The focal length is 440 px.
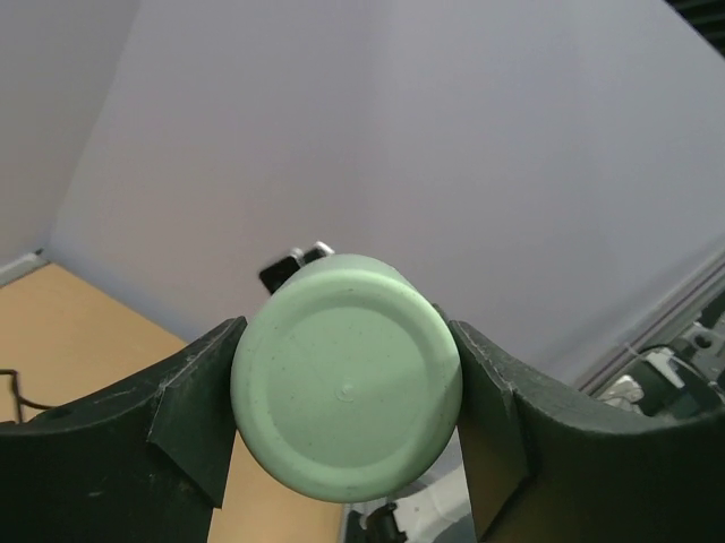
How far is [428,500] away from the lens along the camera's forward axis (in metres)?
0.65

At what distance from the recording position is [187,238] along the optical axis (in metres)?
0.84

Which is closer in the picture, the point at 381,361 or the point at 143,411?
the point at 143,411

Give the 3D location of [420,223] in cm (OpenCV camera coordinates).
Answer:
(9.6, -9.5, 77.7)

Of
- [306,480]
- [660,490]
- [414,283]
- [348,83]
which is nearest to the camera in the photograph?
[660,490]

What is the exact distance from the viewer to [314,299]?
0.12 metres

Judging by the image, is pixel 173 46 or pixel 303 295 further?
pixel 173 46

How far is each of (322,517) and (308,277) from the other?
77.9 centimetres

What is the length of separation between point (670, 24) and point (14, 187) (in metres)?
1.00

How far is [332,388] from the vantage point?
0.378 feet

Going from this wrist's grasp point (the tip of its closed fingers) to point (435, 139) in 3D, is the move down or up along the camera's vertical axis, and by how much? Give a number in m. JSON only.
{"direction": "up", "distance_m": 0.239}

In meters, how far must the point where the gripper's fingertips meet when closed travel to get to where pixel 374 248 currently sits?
0.66

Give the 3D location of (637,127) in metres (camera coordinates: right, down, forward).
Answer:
(0.419, -0.233, 0.677)

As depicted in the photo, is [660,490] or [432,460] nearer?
[660,490]

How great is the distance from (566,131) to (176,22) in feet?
2.07

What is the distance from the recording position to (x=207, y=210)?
2.681 feet

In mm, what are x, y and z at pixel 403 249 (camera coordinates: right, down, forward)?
(69, -51, 802)

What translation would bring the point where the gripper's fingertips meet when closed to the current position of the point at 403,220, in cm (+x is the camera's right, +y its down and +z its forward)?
(7.3, -11.8, 62.9)

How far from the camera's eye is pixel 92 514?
64mm

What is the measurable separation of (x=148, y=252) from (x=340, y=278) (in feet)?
2.82

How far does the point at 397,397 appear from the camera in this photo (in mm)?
116

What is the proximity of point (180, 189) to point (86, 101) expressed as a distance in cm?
19.4

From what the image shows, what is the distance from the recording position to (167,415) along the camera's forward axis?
83mm

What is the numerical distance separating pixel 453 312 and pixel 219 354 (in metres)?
0.76

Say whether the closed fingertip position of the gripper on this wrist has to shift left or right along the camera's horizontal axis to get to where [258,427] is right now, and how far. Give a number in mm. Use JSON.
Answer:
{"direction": "left", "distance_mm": 22}

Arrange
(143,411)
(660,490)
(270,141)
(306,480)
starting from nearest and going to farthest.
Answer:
1. (660,490)
2. (143,411)
3. (306,480)
4. (270,141)

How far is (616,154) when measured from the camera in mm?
697
